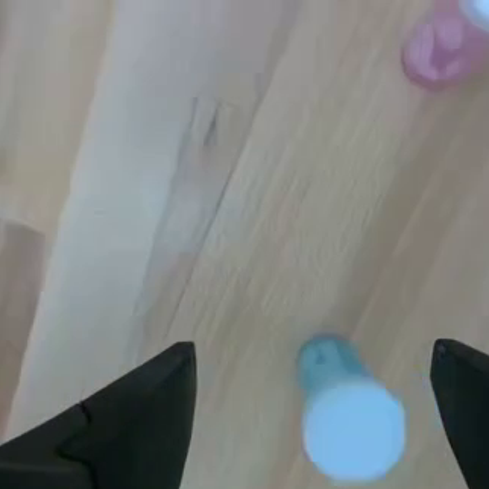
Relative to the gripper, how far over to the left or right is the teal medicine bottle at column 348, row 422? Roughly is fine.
1 cm to the right.
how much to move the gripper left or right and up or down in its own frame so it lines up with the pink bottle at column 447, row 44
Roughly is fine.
5 cm to the right and 7 cm up.
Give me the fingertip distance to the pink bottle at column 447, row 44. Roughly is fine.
13 cm.
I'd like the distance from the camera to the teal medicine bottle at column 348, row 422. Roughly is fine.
13 cm.
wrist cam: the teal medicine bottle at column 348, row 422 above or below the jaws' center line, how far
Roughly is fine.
2 cm down.
